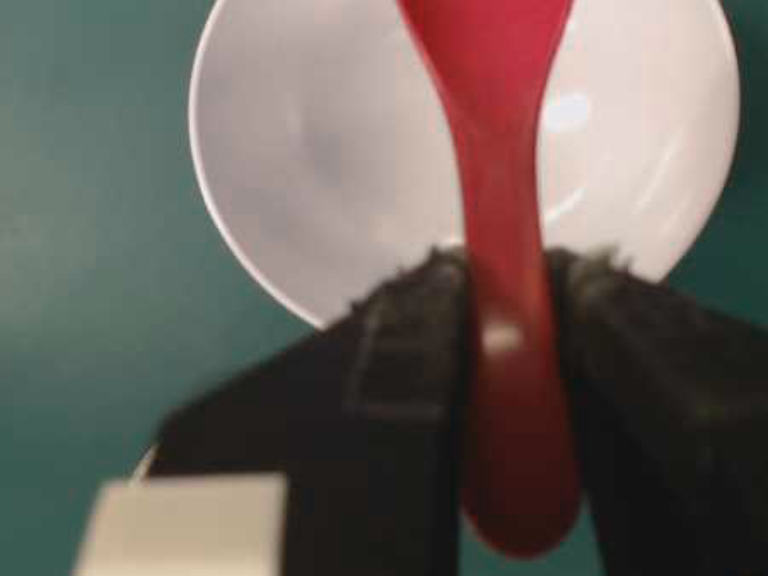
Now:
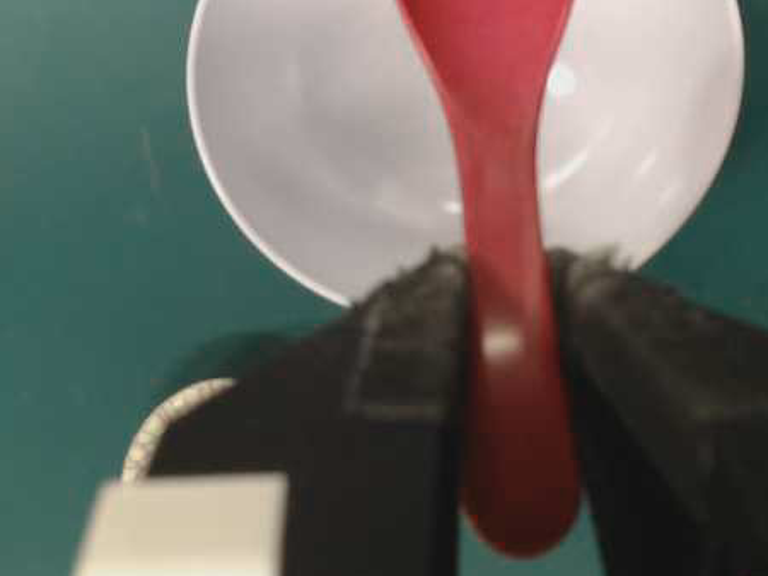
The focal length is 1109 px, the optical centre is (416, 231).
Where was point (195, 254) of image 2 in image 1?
[198, 288]
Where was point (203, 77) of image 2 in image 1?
[205, 110]
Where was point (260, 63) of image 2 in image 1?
[261, 97]
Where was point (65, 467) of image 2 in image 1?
[68, 503]
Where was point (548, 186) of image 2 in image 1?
[550, 216]
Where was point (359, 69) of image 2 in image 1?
[360, 101]
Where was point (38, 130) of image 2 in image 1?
[42, 166]
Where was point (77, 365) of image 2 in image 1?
[80, 400]
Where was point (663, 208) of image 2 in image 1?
[664, 236]
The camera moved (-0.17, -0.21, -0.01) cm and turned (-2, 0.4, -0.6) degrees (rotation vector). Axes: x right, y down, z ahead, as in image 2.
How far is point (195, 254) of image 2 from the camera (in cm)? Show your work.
Match in image 1: (198, 288)
Lens distortion: small
With the camera's turn undone = (198, 288) rotated by (2, -0.4, 0.6) degrees = (190, 247)
Parallax in y = 247 − 254 = -7 px, too small to triangulate
Depth by eye ≈ 36.6 cm
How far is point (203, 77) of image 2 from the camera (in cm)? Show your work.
Match in image 1: (205, 110)
Lens distortion: small
With the camera's turn undone = (205, 110) rotated by (2, -0.4, 0.6) degrees = (197, 68)
Parallax in y = 68 − 77 = -9 px, too small to triangulate
Depth by eye ≈ 31.4 cm
